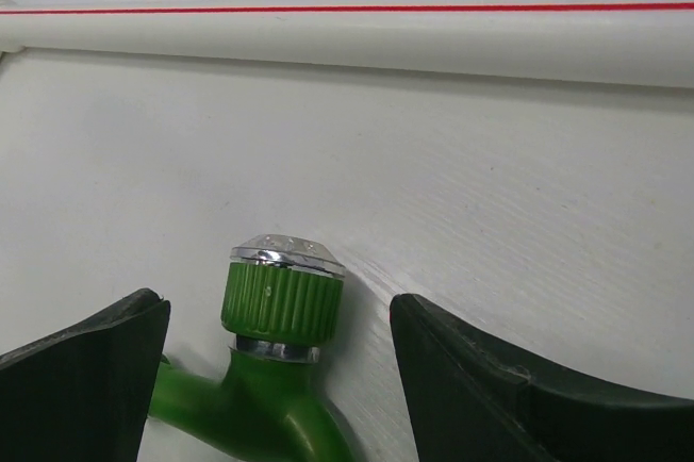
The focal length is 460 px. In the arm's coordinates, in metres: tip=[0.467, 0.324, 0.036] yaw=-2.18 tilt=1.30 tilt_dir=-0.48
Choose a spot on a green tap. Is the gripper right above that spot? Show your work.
Green tap: at (257, 414)
Going straight down, the gripper lands at: (278, 304)
Error right in the picture ≈ -0.007 m
Error up in the picture ≈ -0.034 m
Picture right, in the arm's axes = (cos(yaw), sin(yaw)) = (cos(-2.18), sin(-2.18)) = (-0.572, -0.820)
Picture up, in the arm's axes = (-sin(yaw), cos(yaw)) = (0.820, -0.572)
Move = error right × picture right + error up × picture up = -0.007 × (-0.572, -0.820) + (-0.034) × (0.820, -0.572) = (-0.024, 0.025) m
Target = tip + move = (0.467, 0.324) + (-0.024, 0.025) = (0.443, 0.349) m
Distance to move = √((-0.024)² + 0.025²) = 0.035 m
Lined up (within 0.02 m)? 0.035 ≥ 0.02, so no
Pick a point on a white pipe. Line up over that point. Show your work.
White pipe: at (666, 48)
Going straight down, the gripper lands at: (278, 304)
Error right in the picture ≈ 0.121 m
Error up in the picture ≈ 0.064 m
Picture right, in the arm's axes = (cos(yaw), sin(yaw)) = (cos(-2.18), sin(-2.18)) = (-0.572, -0.820)
Picture up, in the arm's axes = (-sin(yaw), cos(yaw)) = (0.820, -0.572)
Move = error right × picture right + error up × picture up = 0.121 × (-0.572, -0.820) + 0.064 × (0.820, -0.572) = (-0.017, -0.136) m
Target = tip + move = (0.467, 0.324) + (-0.017, -0.136) = (0.450, 0.188) m
Distance to move = √((-0.017)² + (-0.136)²) = 0.137 m
Lined up before moving (within 0.02 m)? 0.137 ≥ 0.02, so no
